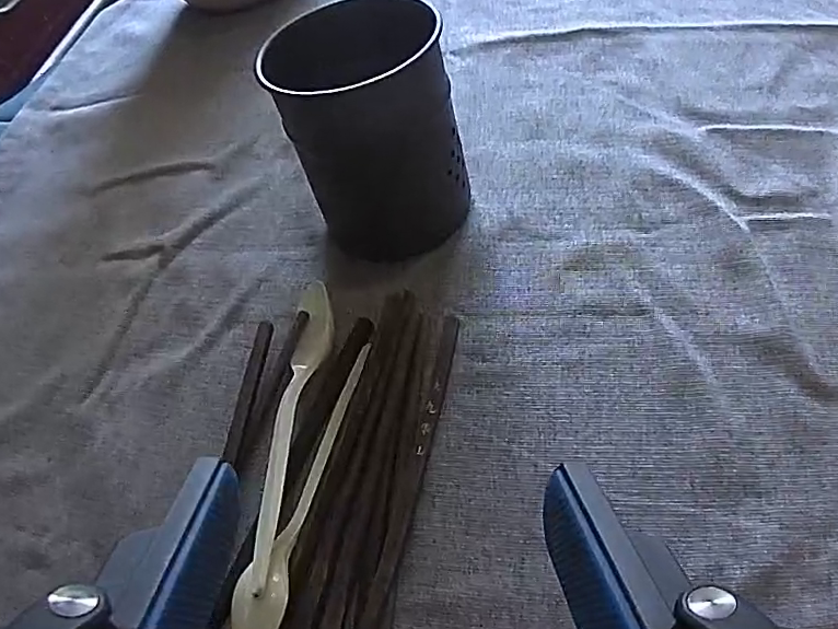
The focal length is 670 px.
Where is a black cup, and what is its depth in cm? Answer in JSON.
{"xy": [375, 162], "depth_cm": 27.7}
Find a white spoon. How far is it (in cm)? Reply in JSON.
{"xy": [315, 345], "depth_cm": 29.8}
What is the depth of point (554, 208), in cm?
32.2
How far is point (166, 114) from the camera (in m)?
0.466
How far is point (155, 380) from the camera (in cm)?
31.1
